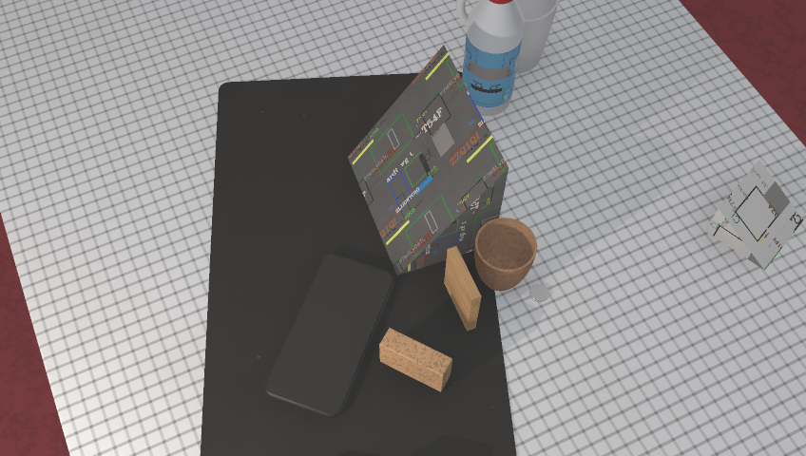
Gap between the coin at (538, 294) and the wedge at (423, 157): 2.3 inches
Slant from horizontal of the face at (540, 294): 0 deg
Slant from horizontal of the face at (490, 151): 52 deg
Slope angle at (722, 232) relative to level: 90 deg
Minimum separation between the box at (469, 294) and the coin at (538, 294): 2.5 inches
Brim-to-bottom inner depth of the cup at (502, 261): 2.1 inches
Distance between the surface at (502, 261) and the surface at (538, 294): 1.8 inches
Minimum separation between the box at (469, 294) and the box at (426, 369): 1.8 inches
